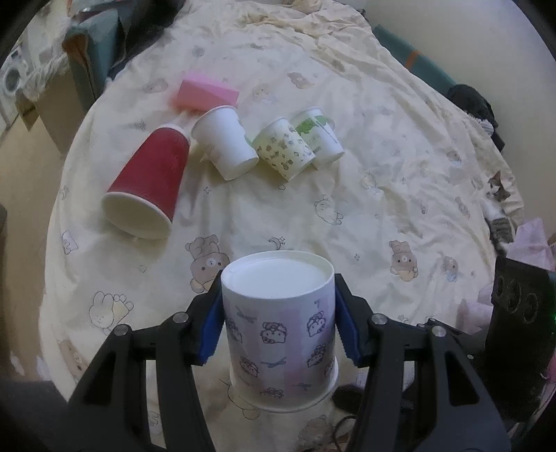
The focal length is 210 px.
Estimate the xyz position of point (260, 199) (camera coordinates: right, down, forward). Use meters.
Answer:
(-0.025, -0.031, 0.282)

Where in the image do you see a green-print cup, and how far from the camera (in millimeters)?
(318, 136), 291 millimeters

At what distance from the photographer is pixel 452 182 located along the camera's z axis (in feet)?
1.431

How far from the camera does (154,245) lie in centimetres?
21.7

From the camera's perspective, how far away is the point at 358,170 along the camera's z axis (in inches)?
14.05

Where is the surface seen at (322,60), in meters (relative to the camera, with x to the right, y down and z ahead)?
(0.148, -0.558, 0.569)

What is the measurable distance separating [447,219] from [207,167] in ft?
1.610

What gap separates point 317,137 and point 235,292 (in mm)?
272

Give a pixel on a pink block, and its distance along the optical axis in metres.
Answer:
(207, 92), 0.285 metres

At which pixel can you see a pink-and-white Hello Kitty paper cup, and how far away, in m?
(280,334), 0.073 m

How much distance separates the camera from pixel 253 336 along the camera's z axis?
0.248 feet

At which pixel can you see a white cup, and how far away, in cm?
(226, 143), 23.9 cm

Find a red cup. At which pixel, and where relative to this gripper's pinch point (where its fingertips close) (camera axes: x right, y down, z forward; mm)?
(146, 188), offset (-124, -68, 40)

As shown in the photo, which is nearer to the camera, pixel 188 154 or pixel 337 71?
pixel 188 154

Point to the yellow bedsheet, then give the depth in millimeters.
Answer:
[382, 195], 353 millimeters

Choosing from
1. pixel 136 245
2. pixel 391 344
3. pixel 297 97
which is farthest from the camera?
pixel 297 97

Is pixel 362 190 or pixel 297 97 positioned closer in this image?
pixel 362 190

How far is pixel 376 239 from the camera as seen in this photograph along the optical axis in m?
0.310

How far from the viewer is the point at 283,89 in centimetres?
39.9

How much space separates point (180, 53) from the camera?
33.7 centimetres

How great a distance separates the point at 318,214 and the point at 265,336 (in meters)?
0.236

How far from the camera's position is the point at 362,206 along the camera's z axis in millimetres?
330

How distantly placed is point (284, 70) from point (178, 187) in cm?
42.3
